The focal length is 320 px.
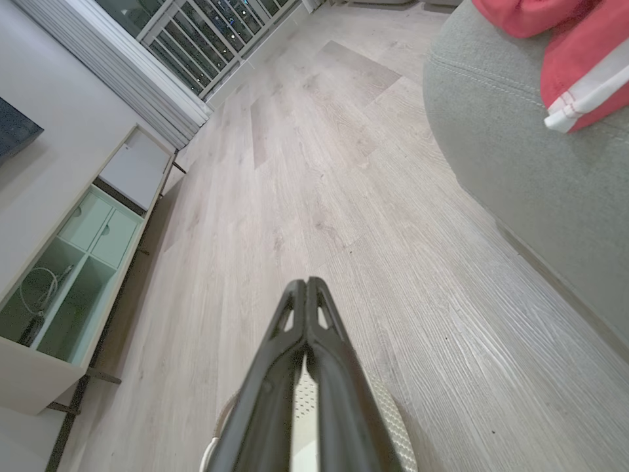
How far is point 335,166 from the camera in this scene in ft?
3.786

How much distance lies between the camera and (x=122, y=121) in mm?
3156

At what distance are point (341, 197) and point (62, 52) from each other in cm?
375.5

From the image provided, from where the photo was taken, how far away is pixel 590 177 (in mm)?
219

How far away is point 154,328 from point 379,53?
159.2 cm

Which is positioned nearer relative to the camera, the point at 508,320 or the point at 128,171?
the point at 508,320

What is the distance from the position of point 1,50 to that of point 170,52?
1716mm

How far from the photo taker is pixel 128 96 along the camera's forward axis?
11.437 ft

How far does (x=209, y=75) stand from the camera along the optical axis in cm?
394.1

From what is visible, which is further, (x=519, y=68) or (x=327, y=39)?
(x=327, y=39)

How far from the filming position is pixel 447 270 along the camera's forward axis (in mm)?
625

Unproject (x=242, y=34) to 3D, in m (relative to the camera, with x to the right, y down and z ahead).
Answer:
(-0.846, -2.377, 3.804)

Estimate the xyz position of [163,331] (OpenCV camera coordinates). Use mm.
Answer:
(-607, 386, 1291)

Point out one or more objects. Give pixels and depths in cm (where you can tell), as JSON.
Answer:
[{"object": "perforated basket", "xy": [392, 426]}, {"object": "grey seat", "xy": [605, 217], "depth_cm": 22.1}, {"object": "wooden floor", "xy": [291, 163], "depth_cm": 143.1}, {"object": "low cabinet", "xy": [75, 276], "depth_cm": 137.6}]

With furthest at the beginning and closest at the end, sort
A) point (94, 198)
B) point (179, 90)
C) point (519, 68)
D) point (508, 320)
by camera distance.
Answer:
point (179, 90) > point (94, 198) > point (508, 320) > point (519, 68)

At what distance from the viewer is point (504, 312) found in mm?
518

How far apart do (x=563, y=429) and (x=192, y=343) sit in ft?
3.278

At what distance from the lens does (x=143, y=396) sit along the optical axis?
3.598 feet
